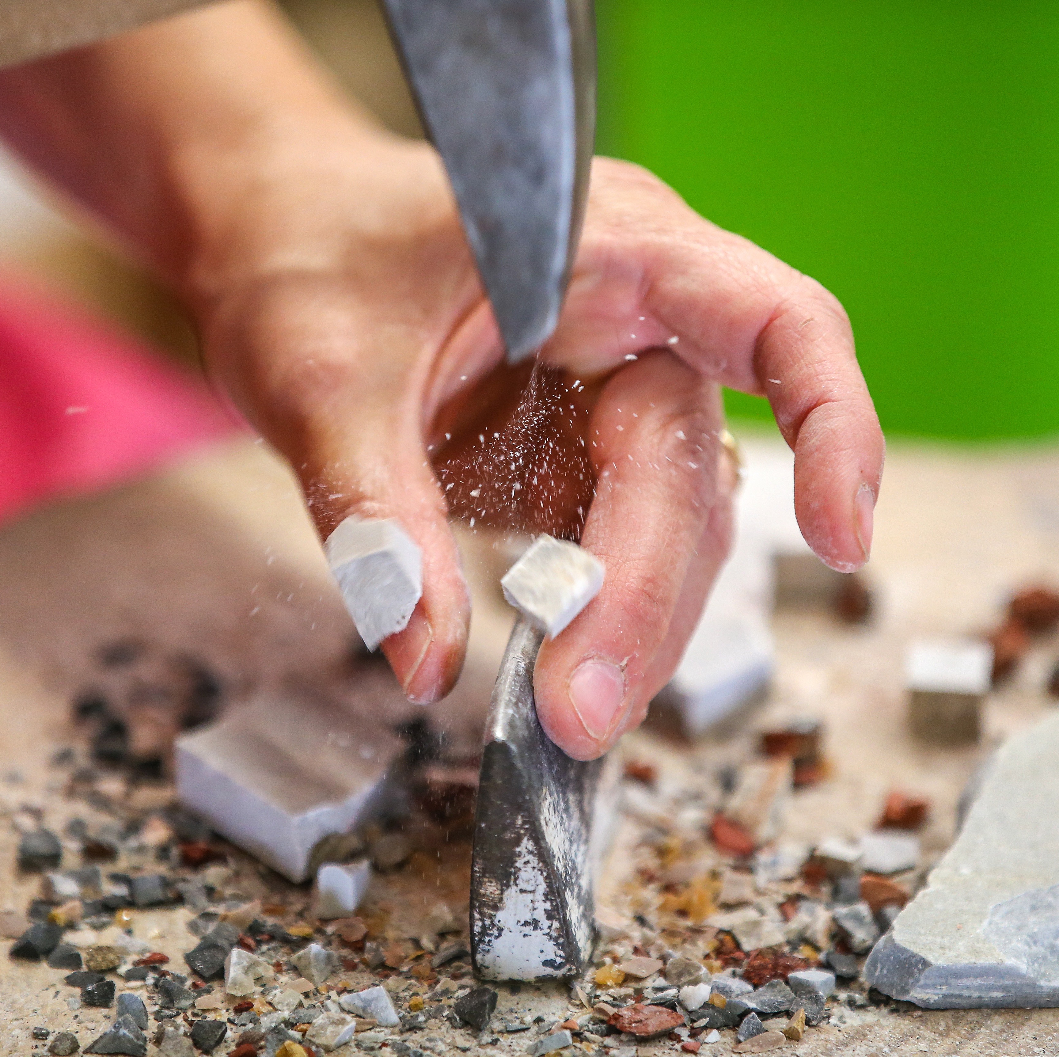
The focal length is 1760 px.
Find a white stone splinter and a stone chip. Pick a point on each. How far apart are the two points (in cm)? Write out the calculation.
White stone splinter: at (376, 575), depth: about 28.2 cm
Stone chip: at (553, 583), depth: about 28.3 cm
Gap across the image: about 2.8 cm
Depth gap = 28.3 - 28.2 = 0.1 cm
Straight-line distance = sqrt(gap across the image^2 + depth gap^2) = sqrt(2.8^2 + 0.1^2) = 2.8 cm
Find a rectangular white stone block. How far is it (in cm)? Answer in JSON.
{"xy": [286, 775], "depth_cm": 32.4}
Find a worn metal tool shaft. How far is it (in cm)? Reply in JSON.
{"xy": [531, 838], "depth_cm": 27.7}
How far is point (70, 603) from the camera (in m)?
0.421
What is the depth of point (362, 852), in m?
0.320
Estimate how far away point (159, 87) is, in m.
0.431
